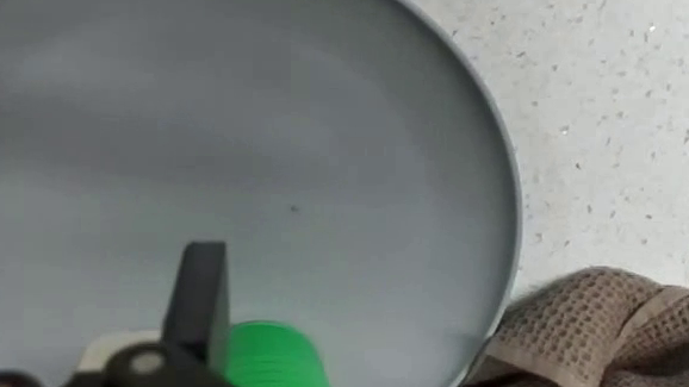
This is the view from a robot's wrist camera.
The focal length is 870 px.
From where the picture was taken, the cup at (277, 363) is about 351 mm away.
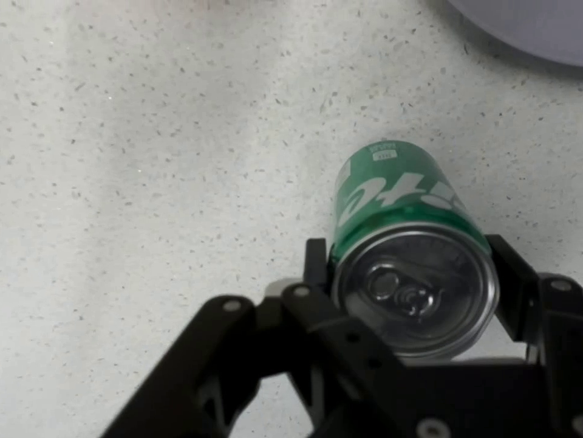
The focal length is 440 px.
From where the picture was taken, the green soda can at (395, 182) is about 173 mm away.
